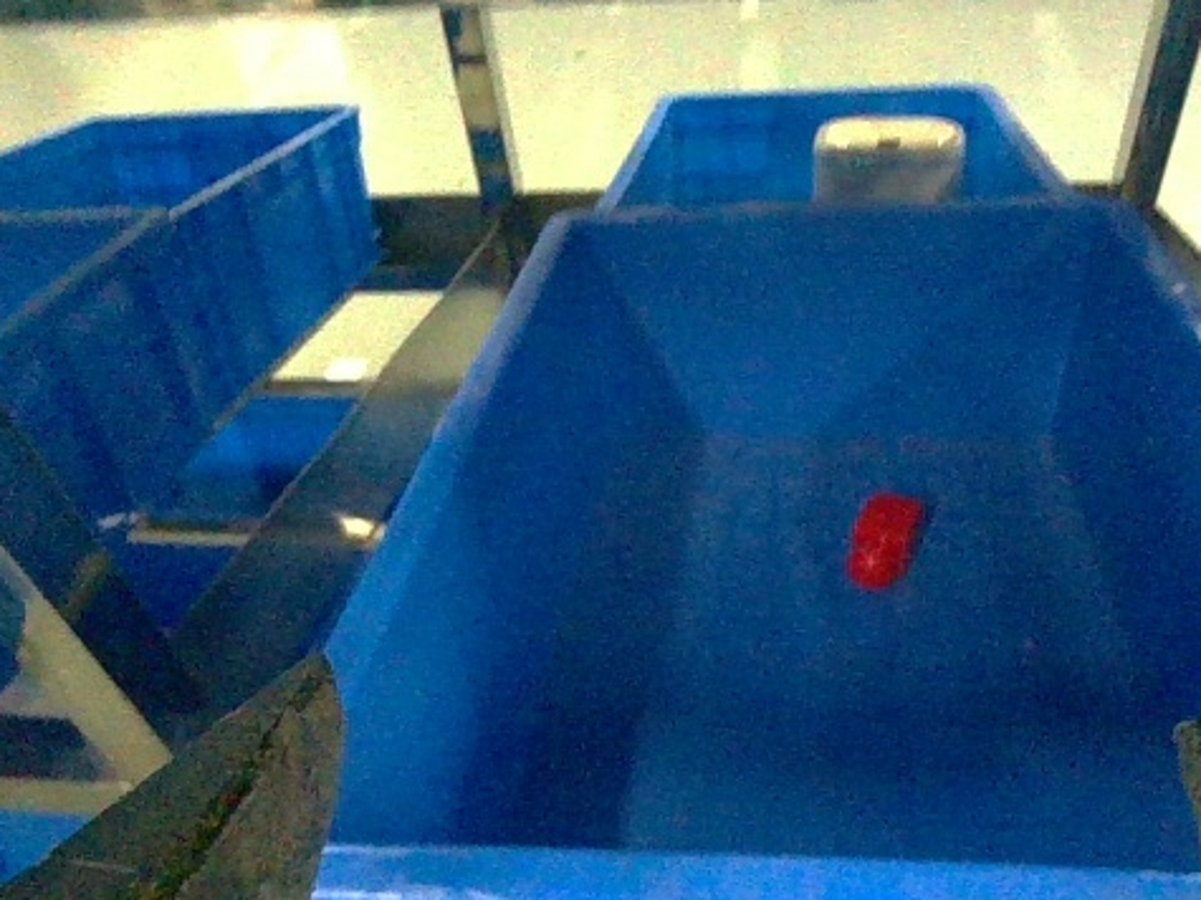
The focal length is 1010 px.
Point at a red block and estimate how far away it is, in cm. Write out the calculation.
Pixel: (886, 539)
Endpoints: (872, 589), (896, 493)
Size in the image = sqrt((896 - 872)^2 + (589 - 493)^2) = 99 px
Real size ≈ 6.0 cm
Depth = focal length * real size / size in the image = 1010 * 6.0 / 99 = 61.2 cm
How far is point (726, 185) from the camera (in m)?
1.030
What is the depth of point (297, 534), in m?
0.624
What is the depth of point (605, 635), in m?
0.580
